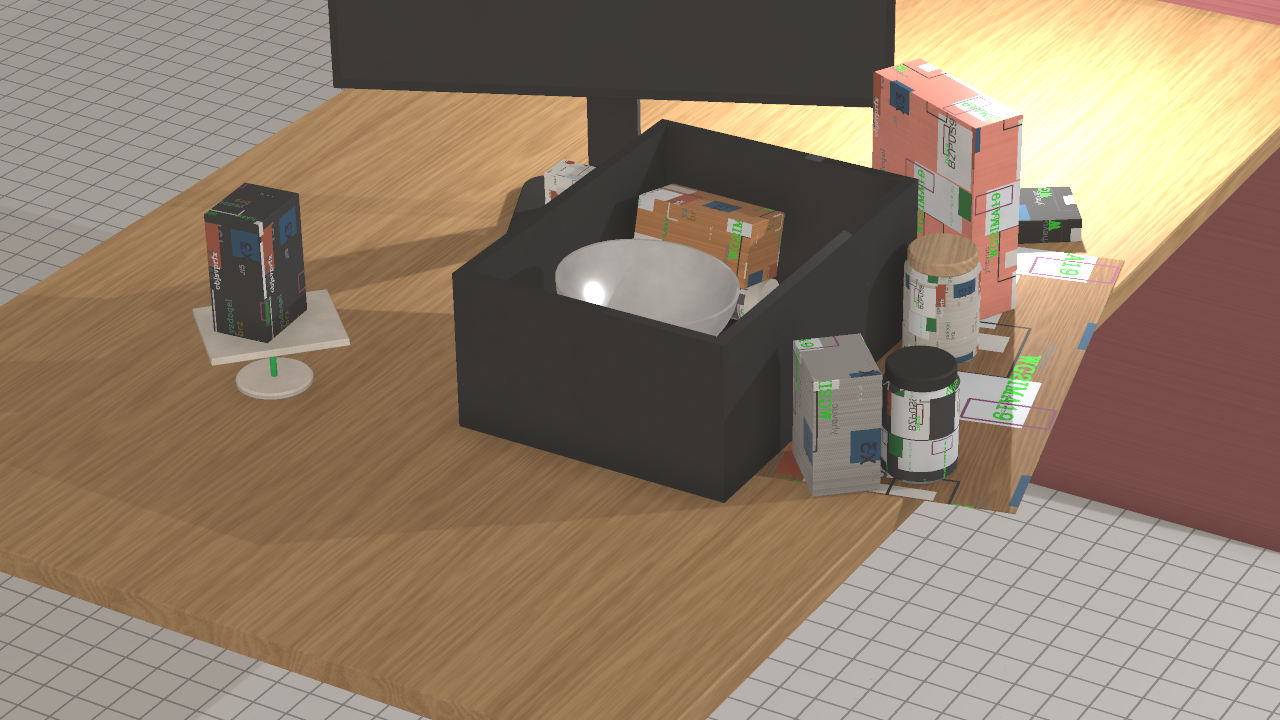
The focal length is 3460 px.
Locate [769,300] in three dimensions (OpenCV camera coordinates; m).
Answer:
(0.122, -0.056, 3.272)

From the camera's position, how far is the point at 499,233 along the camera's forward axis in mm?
3784

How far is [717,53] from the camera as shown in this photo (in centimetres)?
368.9

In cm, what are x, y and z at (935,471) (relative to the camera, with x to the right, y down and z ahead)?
(28.1, 10.6, 329.2)

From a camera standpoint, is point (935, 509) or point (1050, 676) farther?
point (935, 509)

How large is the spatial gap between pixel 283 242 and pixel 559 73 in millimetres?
447

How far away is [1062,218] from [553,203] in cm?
60.6

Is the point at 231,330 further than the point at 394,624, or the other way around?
the point at 231,330

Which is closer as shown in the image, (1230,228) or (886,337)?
(886,337)

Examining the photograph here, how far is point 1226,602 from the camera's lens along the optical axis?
447.2 centimetres

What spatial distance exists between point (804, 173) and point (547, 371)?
15.69 inches

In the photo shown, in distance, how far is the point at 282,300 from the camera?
3440 millimetres

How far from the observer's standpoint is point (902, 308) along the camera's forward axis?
353.8 centimetres

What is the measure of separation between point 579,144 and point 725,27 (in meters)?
0.360

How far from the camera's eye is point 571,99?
13.409 feet

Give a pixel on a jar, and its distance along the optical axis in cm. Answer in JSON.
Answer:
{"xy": [942, 295], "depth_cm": 345.5}

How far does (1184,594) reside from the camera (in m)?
4.491

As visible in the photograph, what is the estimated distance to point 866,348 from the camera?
3280 millimetres
